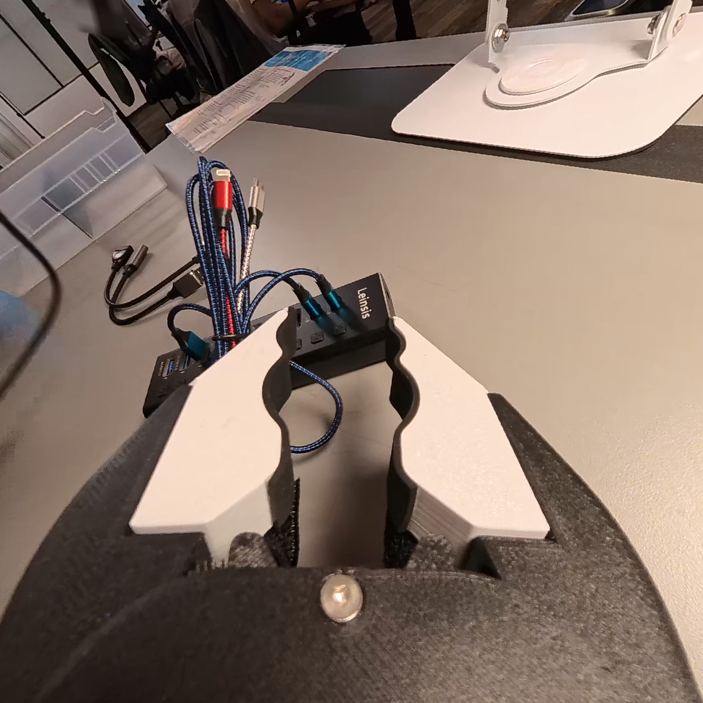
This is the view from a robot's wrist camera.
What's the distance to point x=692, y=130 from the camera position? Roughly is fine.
About 22 cm.
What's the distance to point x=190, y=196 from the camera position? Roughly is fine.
About 17 cm.
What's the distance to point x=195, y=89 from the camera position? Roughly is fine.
About 343 cm.
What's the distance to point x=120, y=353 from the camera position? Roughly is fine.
About 32 cm.
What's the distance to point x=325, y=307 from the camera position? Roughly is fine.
About 21 cm.
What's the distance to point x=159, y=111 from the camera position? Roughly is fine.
About 444 cm.
